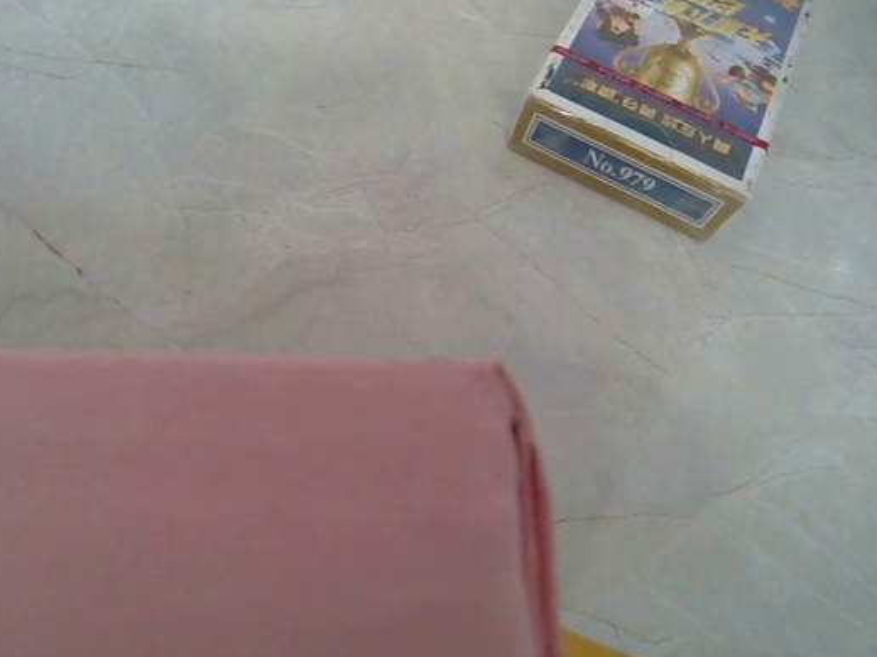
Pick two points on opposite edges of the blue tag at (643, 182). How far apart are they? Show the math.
Real size ≈ 5.1 cm
Endpoints: (530, 128), (713, 216)
Size in pixels = √((713 − 530)² + (216 − 128)²) = 203 px
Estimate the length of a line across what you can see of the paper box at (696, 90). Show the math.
Real size ≈ 5.9 cm
Endpoints: (561, 34), (773, 123)
Size in pixels = √((773 − 561)² + (123 − 34)²) = 230 px
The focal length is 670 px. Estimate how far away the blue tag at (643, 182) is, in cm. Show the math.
Depth = focal length × real size / size in pixels = 670 × 5.1 / 203 = 16.8 cm
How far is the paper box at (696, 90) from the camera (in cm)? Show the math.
Depth = focal length × real size / size in pixels = 670 × 5.9 / 230 = 17.2 cm
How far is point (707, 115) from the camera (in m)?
0.167
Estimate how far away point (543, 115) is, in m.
0.166
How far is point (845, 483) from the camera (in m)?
0.150
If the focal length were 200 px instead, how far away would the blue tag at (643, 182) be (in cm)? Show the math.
Depth = focal length × real size / size in pixels = 200 × 5.1 / 203 = 5.0 cm
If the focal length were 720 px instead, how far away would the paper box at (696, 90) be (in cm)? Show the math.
Depth = focal length × real size / size in pixels = 720 × 5.9 / 230 = 18.5 cm
